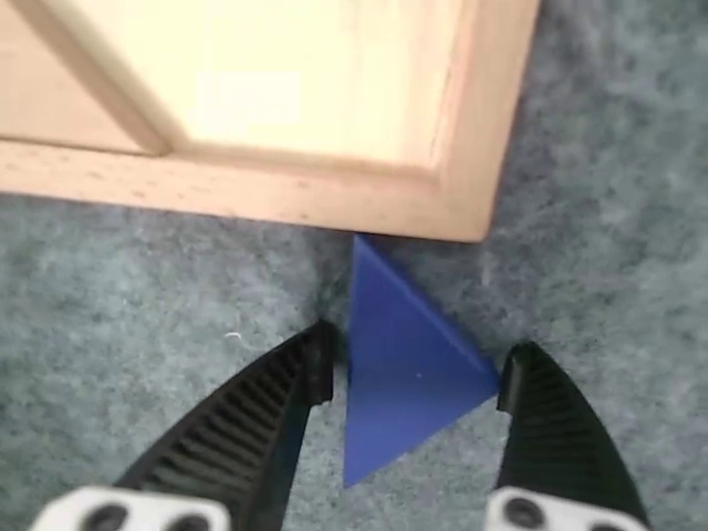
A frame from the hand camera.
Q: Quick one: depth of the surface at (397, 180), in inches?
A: 4.0
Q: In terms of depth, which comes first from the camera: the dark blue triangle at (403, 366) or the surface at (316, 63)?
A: surface at (316, 63)
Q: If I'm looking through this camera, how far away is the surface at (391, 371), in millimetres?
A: 118
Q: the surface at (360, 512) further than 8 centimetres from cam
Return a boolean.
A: True
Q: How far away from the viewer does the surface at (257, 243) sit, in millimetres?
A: 112
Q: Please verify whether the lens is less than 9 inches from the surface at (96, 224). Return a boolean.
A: True
